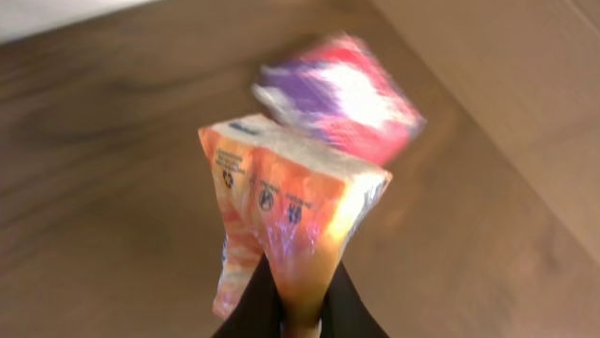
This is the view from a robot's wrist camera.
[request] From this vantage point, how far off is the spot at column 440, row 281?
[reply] About 13.3 inches from the camera.
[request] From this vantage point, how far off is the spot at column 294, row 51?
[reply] About 14.9 inches from the camera.
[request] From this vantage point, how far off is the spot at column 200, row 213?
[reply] About 10.5 inches from the camera.
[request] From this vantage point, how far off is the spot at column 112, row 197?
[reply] About 9.6 inches from the camera.
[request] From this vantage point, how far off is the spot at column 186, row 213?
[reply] About 10.3 inches from the camera.
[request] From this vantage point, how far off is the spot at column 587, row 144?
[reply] About 15.4 inches from the camera.
